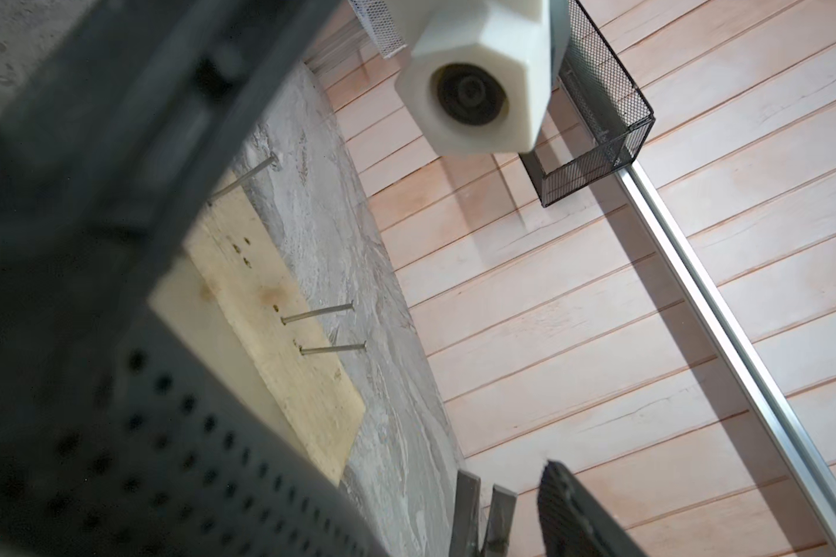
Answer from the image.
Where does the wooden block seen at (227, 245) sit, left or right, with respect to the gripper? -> left
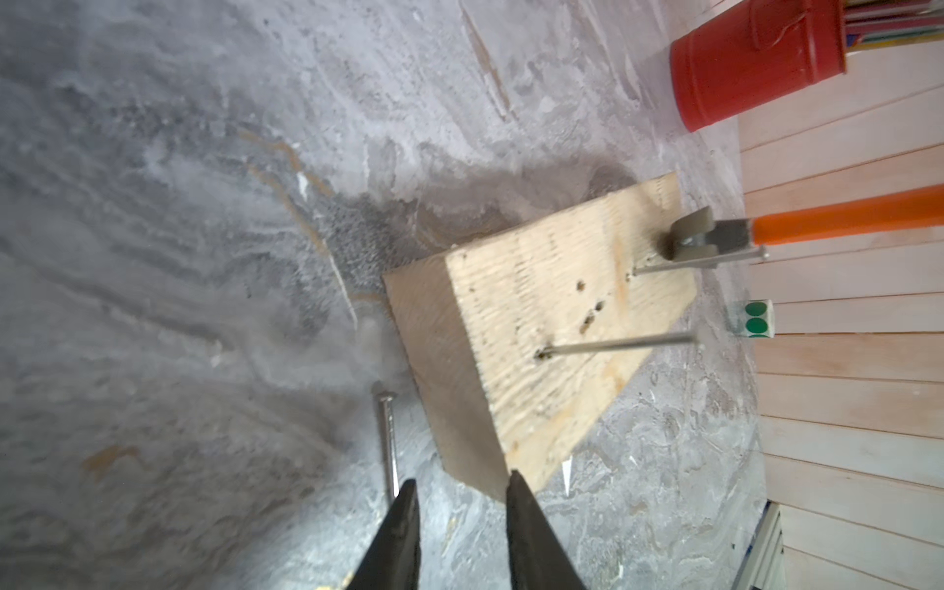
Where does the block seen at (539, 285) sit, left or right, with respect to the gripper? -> right
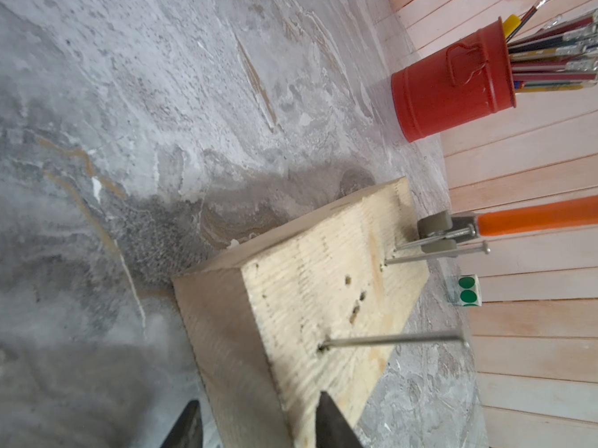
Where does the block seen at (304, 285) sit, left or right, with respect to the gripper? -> right
